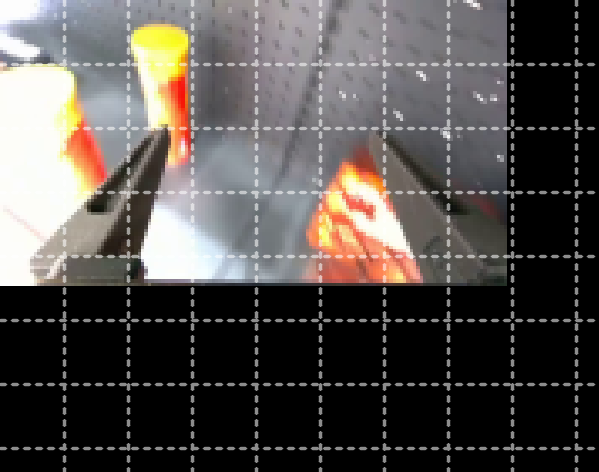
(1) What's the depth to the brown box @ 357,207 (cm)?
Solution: about 30.6 centimeters
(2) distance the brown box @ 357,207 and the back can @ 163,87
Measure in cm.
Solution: about 29.9 centimeters
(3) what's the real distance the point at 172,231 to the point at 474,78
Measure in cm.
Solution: about 41.9 centimeters
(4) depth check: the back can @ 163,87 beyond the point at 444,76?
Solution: yes
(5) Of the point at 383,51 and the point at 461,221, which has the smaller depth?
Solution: the point at 461,221
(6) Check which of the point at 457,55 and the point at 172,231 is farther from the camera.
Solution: the point at 172,231
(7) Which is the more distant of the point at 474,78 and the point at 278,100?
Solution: the point at 278,100
